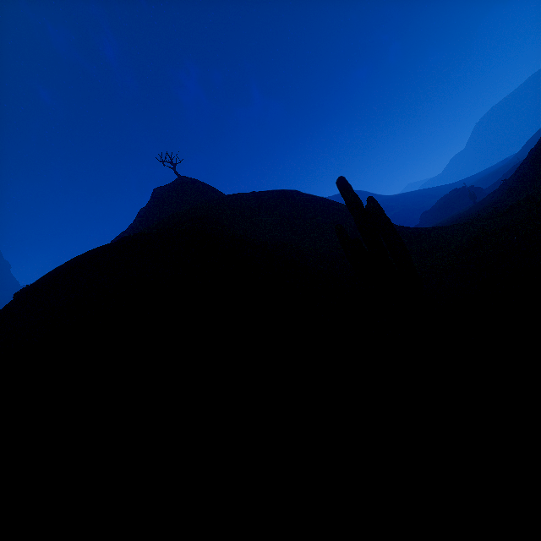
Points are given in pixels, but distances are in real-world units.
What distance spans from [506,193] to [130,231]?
128ft

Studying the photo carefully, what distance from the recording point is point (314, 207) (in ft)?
86.4

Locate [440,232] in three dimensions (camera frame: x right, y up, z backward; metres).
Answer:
(12.58, 2.84, -19.98)

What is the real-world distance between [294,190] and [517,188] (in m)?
19.8

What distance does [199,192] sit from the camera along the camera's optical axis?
31.0m

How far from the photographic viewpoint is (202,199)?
29859 millimetres

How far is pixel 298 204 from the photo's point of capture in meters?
26.4

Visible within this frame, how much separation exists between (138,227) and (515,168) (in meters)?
82.3

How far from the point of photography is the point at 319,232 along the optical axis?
2303 cm

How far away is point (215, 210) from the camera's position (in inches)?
784

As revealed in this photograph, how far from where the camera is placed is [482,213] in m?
25.2

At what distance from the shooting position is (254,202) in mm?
25078

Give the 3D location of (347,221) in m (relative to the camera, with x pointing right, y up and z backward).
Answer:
(6.80, 4.40, -24.05)

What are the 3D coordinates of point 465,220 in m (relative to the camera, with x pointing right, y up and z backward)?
(19.88, 5.13, -27.59)

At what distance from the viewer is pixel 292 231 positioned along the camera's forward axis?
24391 mm

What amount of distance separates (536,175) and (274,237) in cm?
2214
